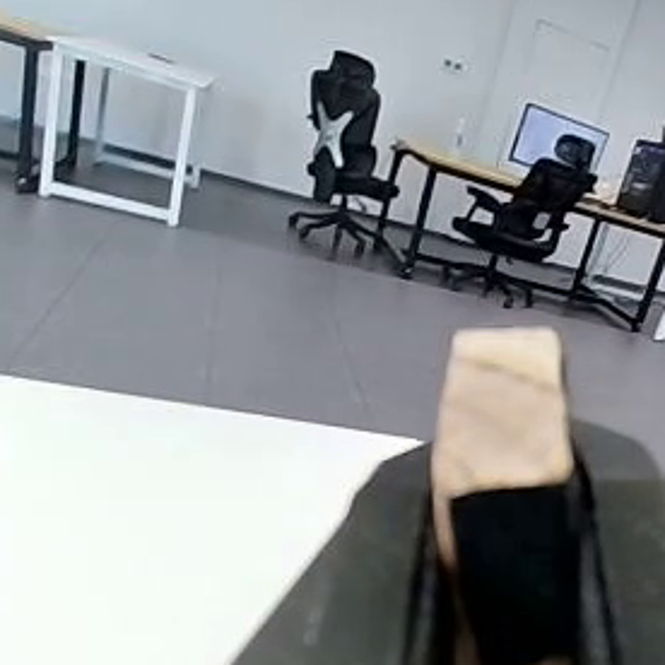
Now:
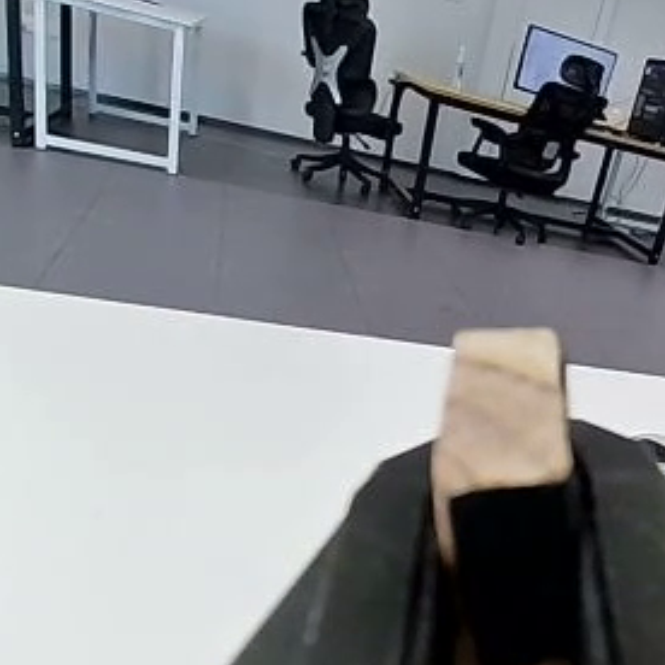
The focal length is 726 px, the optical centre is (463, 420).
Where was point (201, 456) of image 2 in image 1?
[229, 561]
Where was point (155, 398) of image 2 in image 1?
[186, 502]
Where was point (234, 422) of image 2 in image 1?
[257, 526]
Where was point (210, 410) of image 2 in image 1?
[235, 514]
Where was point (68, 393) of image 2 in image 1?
[110, 496]
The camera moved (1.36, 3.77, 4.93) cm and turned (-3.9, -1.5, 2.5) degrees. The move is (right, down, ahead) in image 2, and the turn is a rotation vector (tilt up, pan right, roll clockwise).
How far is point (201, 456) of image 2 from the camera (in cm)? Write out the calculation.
In image 1: (229, 561)
Lens distortion: small
Corrected for the turn = (229, 561) rotated by (3.9, 1.5, -2.5) degrees = (257, 519)
Shift in y = 519 − 456 = 63 px
Pixels from centre = 519 − 420 = 99 px
Depth = (focal length × move down − pixels from centre × move ahead) ÷ shift = (726 × 3.77 − 99 × 4.93) ÷ 63 = (2737.02 − 488.07) ÷ 63 = 2248.95 ÷ 63 = 35.7 cm
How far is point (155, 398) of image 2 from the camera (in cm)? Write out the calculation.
In image 1: (186, 502)
Lens distortion: small
Corrected for the turn = (186, 502) rotated by (3.9, 1.5, -2.5) degrees = (212, 463)
Shift in y = 463 − 398 = 65 px
Pixels from centre = 463 − 420 = 43 px
Depth = (focal length × move down − pixels from centre × move ahead) ÷ shift = (726 × 3.77 − 43 × 4.93) ÷ 65 = (2737.02 − 211.99) ÷ 65 = 2525.03 ÷ 65 = 38.8 cm
